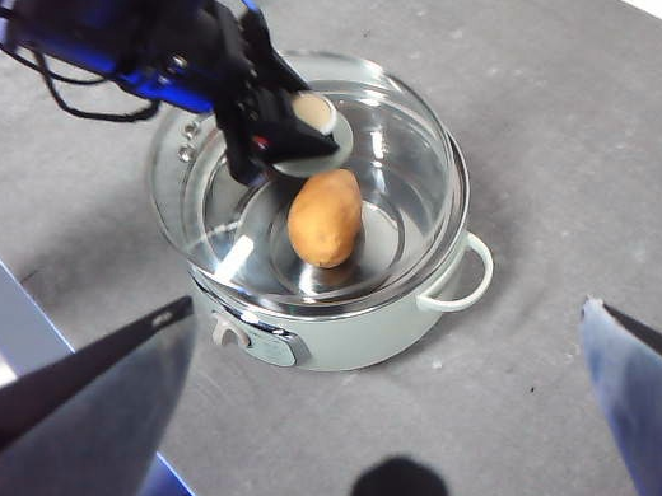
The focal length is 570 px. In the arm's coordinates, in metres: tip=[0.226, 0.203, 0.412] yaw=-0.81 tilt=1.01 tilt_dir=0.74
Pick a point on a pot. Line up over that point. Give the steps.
Pot: pixel (354, 316)
Where the gripper would land: below the picture
Error right in the picture ~ -0.016 m
Error up in the picture ~ 0.120 m
Picture right, in the arm's axes = (cos(yaw), sin(yaw)) = (cos(-0.81), sin(-0.81)) = (0.689, -0.724)
Picture up, in the arm's axes = (-sin(yaw), cos(yaw)) = (0.724, 0.689)
Move = error right * picture right + error up * picture up = -0.016 * (0.689, -0.724) + 0.120 * (0.724, 0.689) = (0.076, 0.094) m
Goal = tip + move = (0.226, 0.203) + (0.076, 0.094) = (0.302, 0.297) m
Length of the move = sqrt(0.076**2 + 0.094**2) = 0.121 m
Lined up already (within 0.02 m)? 0.121 >= 0.02, so no
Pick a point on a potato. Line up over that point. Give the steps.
Potato: pixel (326, 218)
Where the gripper would land: below the picture
Error right in the picture ~ -0.045 m
Error up in the picture ~ 0.222 m
Picture right, in the arm's axes = (cos(yaw), sin(yaw)) = (cos(-0.81), sin(-0.81)) = (0.689, -0.724)
Picture up, in the arm's axes = (-sin(yaw), cos(yaw)) = (0.724, 0.689)
Move = error right * picture right + error up * picture up = -0.045 * (0.689, -0.724) + 0.222 * (0.724, 0.689) = (0.130, 0.186) m
Goal = tip + move = (0.226, 0.203) + (0.130, 0.186) = (0.356, 0.389) m
Length of the move = sqrt(0.130**2 + 0.186**2) = 0.227 m
Lined up already (within 0.02 m)? 0.227 >= 0.02, so no
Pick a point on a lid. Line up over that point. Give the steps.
Lid: pixel (401, 158)
Where the gripper would land: below the picture
Error right in the picture ~ 0.022 m
Error up in the picture ~ 0.300 m
Picture right, in the arm's axes = (cos(yaw), sin(yaw)) = (cos(-0.81), sin(-0.81)) = (0.689, -0.724)
Picture up, in the arm's axes = (-sin(yaw), cos(yaw)) = (0.724, 0.689)
Move = error right * picture right + error up * picture up = 0.022 * (0.689, -0.724) + 0.300 * (0.724, 0.689) = (0.232, 0.191) m
Goal = tip + move = (0.226, 0.203) + (0.232, 0.191) = (0.458, 0.394) m
Length of the move = sqrt(0.232**2 + 0.191**2) = 0.301 m
Lined up already (within 0.02 m)? 0.301 >= 0.02, so no
